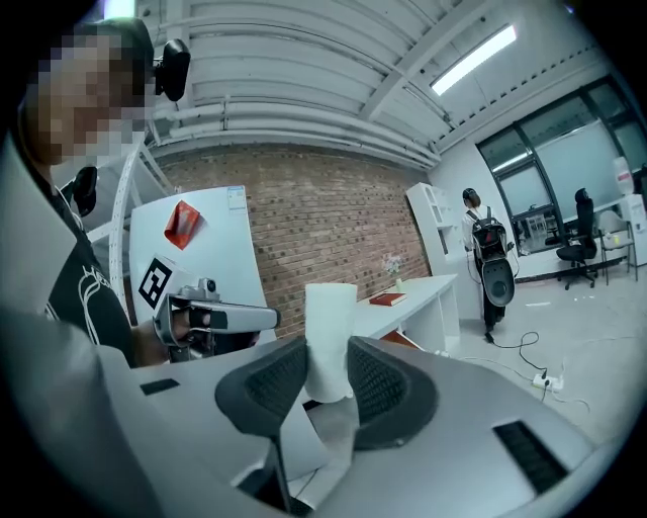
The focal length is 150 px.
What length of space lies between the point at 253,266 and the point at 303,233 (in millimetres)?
873

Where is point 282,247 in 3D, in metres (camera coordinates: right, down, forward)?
(-0.366, -0.100, 1.295)

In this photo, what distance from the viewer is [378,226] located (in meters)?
1.799

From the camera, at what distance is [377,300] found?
46.53 inches

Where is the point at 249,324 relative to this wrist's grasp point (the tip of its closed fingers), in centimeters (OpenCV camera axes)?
(-8.0, 2.2, 5.0)

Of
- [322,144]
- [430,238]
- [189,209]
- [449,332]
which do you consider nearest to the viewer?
[189,209]

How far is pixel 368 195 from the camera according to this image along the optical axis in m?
1.839

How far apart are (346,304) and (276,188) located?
5.026 ft

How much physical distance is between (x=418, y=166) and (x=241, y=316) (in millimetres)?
3793

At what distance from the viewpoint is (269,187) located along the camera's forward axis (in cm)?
134.3

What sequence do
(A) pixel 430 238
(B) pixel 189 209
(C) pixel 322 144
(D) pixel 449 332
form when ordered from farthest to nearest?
1. (A) pixel 430 238
2. (C) pixel 322 144
3. (D) pixel 449 332
4. (B) pixel 189 209

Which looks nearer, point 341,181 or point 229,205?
point 229,205

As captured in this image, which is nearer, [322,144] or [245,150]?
[245,150]

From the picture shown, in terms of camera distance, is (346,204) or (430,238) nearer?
(346,204)

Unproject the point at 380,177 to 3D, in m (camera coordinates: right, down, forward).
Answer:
(0.830, -1.209, 2.033)

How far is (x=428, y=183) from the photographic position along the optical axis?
273.0 cm

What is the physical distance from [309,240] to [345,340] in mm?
1334

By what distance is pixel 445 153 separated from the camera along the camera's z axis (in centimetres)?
226.0

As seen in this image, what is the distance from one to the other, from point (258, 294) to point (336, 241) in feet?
3.526

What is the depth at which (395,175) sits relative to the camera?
7.312 feet

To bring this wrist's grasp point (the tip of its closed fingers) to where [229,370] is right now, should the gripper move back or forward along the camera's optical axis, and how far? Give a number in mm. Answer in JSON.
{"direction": "back", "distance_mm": 52}

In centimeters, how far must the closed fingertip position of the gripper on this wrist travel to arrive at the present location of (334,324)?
1.7

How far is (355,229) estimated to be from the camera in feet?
5.392

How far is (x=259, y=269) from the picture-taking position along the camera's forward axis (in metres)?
1.186

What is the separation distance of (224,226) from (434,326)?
5.660 feet

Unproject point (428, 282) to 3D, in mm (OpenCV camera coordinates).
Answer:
(1027, 237, 1337)

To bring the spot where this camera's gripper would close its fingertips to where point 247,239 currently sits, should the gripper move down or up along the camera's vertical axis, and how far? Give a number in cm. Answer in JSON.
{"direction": "up", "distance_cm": 13.3}
